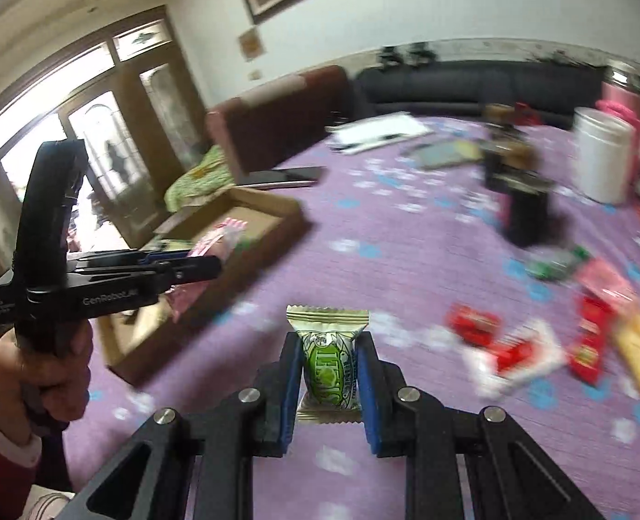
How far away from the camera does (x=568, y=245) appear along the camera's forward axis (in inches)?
7.62

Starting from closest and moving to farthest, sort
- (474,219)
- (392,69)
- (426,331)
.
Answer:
(426,331) → (474,219) → (392,69)

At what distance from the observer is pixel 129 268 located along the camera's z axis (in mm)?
147

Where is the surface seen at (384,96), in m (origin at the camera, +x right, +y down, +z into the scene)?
(0.349, -0.910, 1.354)

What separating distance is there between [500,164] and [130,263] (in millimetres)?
396

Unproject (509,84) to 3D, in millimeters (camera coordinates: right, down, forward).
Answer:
(844, -804, 877)

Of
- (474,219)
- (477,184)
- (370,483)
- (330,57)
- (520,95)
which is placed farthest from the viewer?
(330,57)

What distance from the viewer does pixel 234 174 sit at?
1452 mm

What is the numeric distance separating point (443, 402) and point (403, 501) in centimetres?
6.9

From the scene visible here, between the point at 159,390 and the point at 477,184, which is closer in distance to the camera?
the point at 159,390

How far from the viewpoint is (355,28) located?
136.0 cm

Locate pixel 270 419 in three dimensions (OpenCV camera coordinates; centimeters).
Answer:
(-1.4, 4.4, 6.8)

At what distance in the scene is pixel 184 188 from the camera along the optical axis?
2132 millimetres

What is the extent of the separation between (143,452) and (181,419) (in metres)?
0.02

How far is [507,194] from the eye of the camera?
0.694ft

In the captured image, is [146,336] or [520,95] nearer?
[146,336]

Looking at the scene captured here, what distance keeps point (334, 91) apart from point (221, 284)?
1.72 meters

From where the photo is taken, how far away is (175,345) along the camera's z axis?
26.4 cm

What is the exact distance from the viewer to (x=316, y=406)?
104mm

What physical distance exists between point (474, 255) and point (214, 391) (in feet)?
0.86

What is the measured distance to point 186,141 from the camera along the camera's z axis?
2.87 m

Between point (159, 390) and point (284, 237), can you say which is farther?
point (284, 237)

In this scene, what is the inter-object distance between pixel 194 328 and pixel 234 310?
0.05 m
